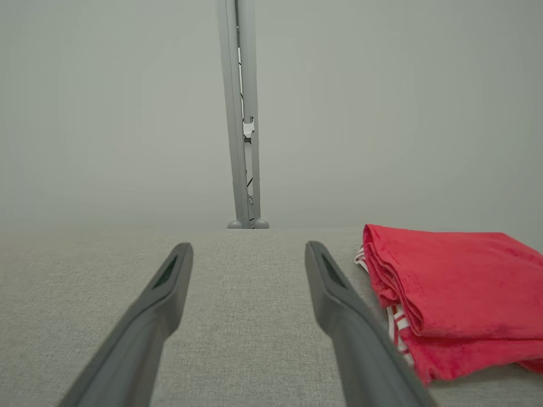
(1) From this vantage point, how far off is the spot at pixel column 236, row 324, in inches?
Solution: 9.9
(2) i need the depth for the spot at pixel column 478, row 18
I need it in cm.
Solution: 58.6
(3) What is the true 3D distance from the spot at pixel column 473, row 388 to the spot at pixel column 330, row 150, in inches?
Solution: 21.7
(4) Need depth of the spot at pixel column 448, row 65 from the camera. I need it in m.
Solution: 0.619
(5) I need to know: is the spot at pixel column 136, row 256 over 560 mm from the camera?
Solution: No
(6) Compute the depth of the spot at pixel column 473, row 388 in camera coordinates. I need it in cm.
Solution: 20.6
